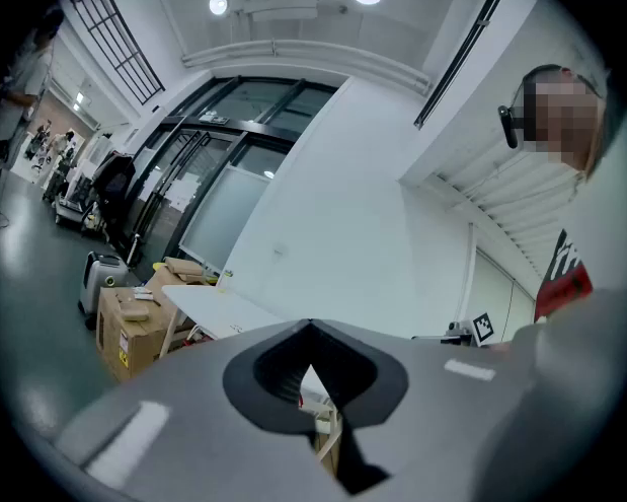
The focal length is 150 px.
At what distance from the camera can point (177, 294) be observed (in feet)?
2.060

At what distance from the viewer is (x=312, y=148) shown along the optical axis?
57.04 inches

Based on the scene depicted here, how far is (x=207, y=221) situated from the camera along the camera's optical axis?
5.373 ft

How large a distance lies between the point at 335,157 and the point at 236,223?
4.358ft

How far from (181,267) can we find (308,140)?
5.656ft

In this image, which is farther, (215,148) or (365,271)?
(215,148)

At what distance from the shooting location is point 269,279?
3.986 ft

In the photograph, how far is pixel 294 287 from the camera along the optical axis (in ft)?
3.972

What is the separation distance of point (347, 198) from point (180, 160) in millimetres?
2528

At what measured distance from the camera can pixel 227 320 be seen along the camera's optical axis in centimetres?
67.9

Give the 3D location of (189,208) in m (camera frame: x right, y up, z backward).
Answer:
(-1.524, 0.515, -1.531)

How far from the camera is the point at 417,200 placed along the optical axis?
1.403 m

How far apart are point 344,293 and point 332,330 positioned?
1.184m

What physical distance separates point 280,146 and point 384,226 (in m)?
1.749

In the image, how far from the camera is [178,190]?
1625 millimetres

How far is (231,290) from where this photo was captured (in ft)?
3.873

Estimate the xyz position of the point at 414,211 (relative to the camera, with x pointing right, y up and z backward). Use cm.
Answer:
(104.4, 40.0, -137.7)

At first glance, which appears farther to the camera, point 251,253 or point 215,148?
point 215,148

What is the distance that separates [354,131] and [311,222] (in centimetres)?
133.0

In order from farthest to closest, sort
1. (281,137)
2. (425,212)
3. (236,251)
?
(281,137)
(425,212)
(236,251)

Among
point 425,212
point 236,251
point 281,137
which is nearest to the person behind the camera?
point 236,251

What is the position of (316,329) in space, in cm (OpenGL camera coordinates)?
(0.2, -5.5, -10.1)

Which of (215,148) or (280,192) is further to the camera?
(215,148)
